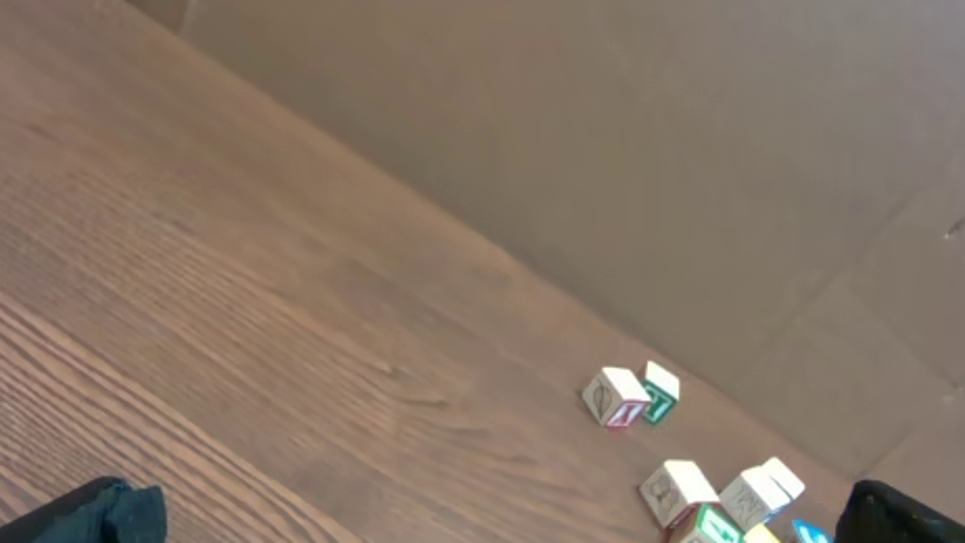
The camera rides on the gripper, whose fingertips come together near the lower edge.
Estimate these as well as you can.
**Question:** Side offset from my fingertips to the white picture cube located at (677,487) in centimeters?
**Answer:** 12.4cm right

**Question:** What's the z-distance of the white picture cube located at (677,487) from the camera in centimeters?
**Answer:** roughly 41.2cm

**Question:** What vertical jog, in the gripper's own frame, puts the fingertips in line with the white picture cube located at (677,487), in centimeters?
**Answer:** 22.3cm down

